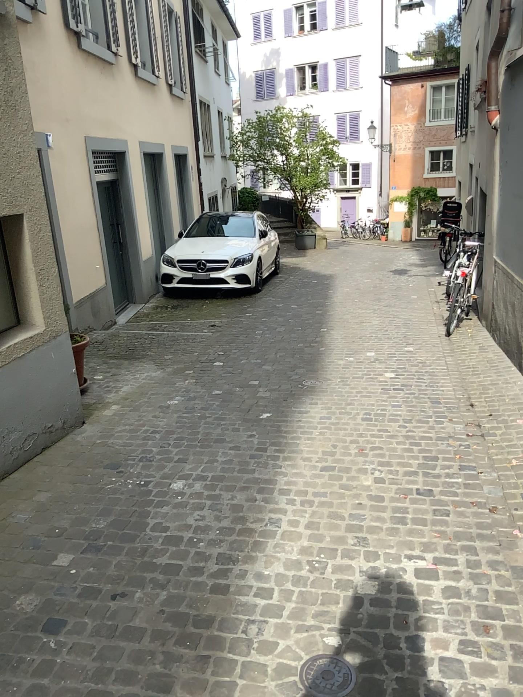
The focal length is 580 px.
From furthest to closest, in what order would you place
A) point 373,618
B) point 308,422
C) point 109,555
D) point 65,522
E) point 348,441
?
point 308,422
point 348,441
point 65,522
point 109,555
point 373,618

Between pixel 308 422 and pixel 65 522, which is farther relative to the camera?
pixel 308 422

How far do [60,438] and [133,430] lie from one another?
0.49 m

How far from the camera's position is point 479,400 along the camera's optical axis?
4.34 m

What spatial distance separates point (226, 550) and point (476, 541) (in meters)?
1.13

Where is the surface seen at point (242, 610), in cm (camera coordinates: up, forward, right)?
(-104, 223, -7)

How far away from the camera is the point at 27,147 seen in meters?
3.45

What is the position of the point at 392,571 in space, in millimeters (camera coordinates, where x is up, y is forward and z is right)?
(-966, 2420, 551)

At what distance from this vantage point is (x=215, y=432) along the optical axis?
394cm

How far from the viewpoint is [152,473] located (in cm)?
336

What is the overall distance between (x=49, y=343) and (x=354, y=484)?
2.20 m

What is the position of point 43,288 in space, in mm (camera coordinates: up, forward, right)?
(346, 3832, -1435)

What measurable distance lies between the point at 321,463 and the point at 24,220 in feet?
7.73

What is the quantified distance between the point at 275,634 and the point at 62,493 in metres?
1.57

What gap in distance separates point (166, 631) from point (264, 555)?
1.89ft

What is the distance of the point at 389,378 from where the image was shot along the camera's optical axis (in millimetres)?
4992

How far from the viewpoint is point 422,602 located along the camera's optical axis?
7.34 ft

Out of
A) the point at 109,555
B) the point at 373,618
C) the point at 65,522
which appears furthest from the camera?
the point at 65,522

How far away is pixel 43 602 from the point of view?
2316 mm

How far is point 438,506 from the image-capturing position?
2914 mm

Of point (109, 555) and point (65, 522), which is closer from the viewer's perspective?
point (109, 555)

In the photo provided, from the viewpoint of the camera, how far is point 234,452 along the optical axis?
3629mm
